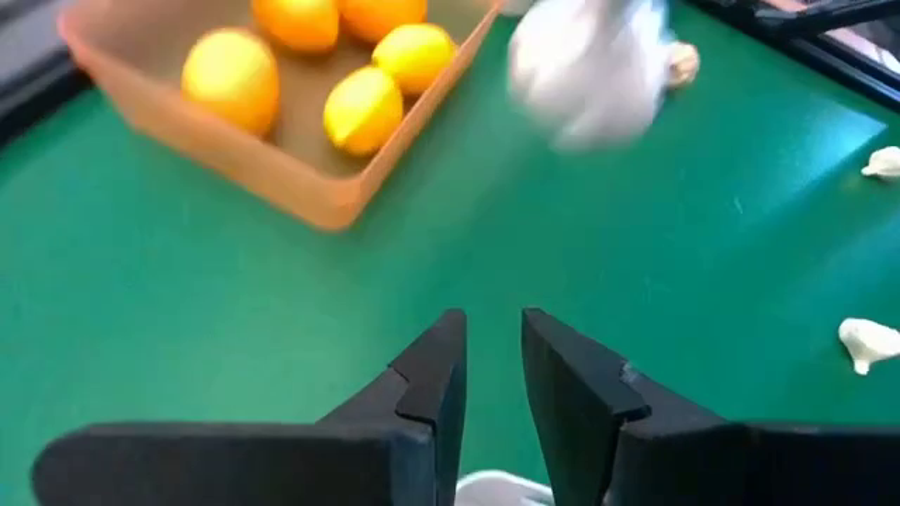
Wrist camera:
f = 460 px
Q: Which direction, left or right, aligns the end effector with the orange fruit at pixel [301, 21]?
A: left
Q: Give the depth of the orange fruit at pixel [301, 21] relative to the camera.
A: 13.0 inches
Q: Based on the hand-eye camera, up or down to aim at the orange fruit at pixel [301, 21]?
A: up
